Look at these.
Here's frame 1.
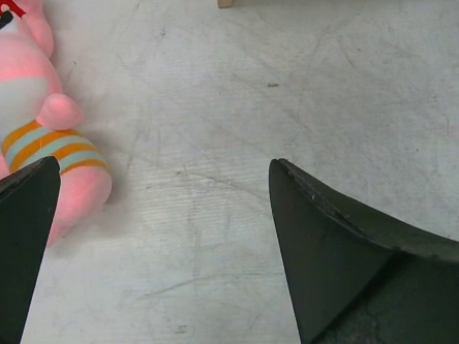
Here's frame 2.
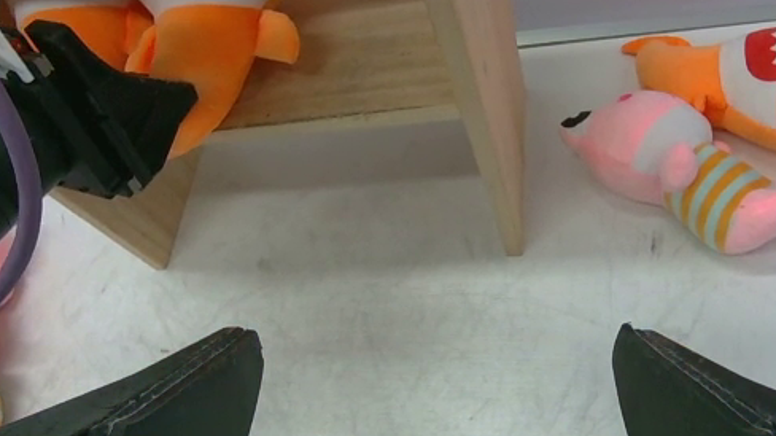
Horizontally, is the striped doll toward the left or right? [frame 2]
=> right
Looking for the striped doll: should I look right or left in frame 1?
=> left
